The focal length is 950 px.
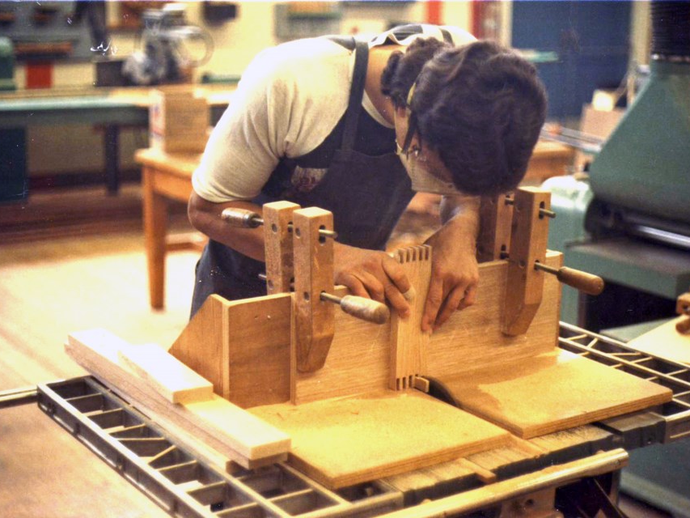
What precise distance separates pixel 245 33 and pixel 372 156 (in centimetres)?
551

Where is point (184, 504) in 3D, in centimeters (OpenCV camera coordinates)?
(-19, 28, 109)

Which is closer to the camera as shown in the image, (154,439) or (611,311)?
(154,439)

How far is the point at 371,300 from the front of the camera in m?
1.22

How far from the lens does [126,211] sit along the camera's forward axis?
19.5 ft

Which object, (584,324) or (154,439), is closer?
(154,439)

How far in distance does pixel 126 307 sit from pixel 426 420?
120 inches

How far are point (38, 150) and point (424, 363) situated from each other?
5422 mm

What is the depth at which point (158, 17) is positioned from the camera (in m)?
5.47

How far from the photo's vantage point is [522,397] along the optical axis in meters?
1.40

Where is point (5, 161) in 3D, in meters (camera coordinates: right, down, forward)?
(-1.98, -0.57, 5.53)

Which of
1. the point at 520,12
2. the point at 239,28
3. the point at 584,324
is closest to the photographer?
the point at 584,324

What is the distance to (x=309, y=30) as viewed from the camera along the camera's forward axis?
7.20 meters

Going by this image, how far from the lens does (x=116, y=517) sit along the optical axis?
8.18ft

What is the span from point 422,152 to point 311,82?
28 centimetres

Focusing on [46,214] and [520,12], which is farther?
[520,12]

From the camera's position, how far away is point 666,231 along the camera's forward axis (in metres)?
2.49

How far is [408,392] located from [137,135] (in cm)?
563

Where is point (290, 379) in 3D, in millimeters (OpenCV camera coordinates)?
(-77, 170, 1343)

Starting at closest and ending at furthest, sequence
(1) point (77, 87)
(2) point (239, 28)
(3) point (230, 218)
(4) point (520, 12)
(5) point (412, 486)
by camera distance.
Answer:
(5) point (412, 486)
(3) point (230, 218)
(1) point (77, 87)
(2) point (239, 28)
(4) point (520, 12)

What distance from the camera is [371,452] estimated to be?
1191 mm

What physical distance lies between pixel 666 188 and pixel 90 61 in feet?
15.9

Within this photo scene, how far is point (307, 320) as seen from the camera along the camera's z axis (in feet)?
4.19
